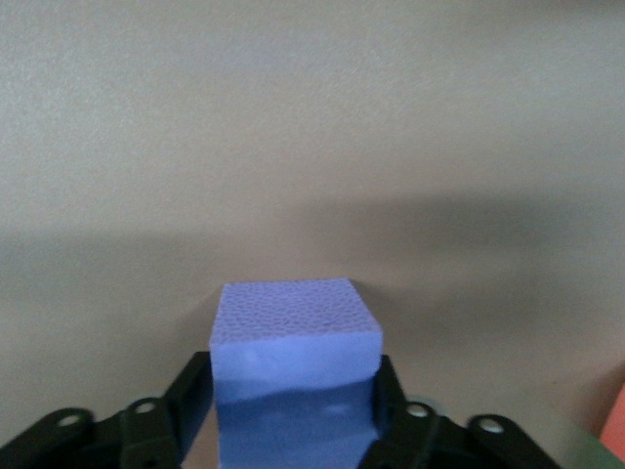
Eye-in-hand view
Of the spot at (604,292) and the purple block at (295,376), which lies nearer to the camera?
the purple block at (295,376)
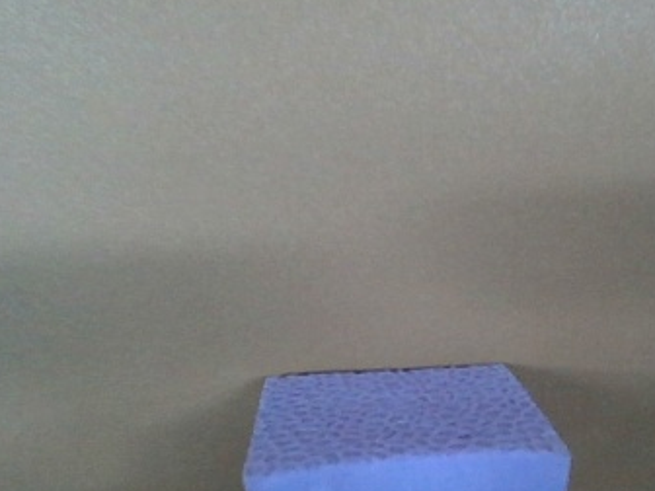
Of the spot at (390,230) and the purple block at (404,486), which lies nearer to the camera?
the purple block at (404,486)
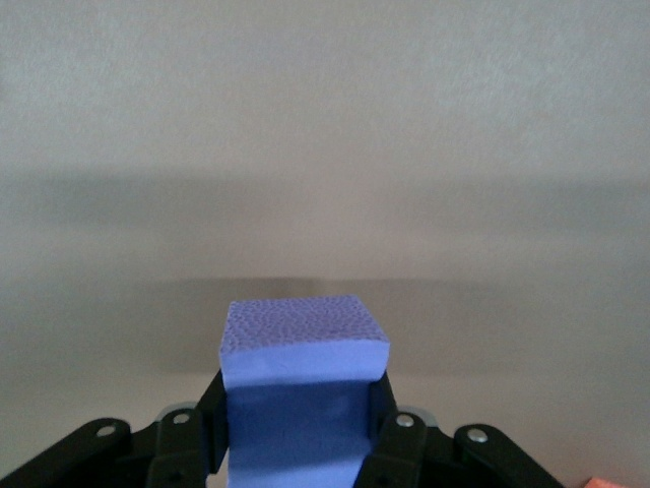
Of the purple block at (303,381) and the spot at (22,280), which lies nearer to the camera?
the purple block at (303,381)
